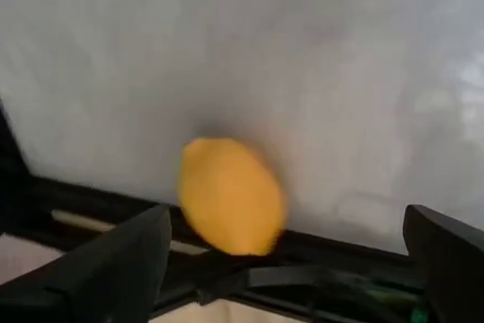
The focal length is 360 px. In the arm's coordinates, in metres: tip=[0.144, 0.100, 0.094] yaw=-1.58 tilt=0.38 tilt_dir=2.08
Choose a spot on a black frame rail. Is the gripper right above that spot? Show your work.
Black frame rail: at (339, 252)
Going straight down, the gripper lands at: (339, 100)
Error right in the picture ≈ 0.013 m
Error up in the picture ≈ -0.103 m
Picture right, in the arm's axes = (cos(yaw), sin(yaw)) = (cos(-1.58), sin(-1.58)) = (-0.009, -1.000)
Picture up, in the arm's axes = (-sin(yaw), cos(yaw)) = (1.000, -0.009)
Move = error right × picture right + error up × picture up = 0.013 × (-0.009, -1.000) + (-0.103) × (1.000, -0.009) = (-0.103, -0.012) m
New position = tip + move = (0.144, 0.100) + (-0.103, -0.012) = (0.041, 0.088) m
Length of the move = √((-0.103)² + (-0.012)²) = 0.104 m
Lined up (within 0.02 m)? 0.104 ≥ 0.02, so no
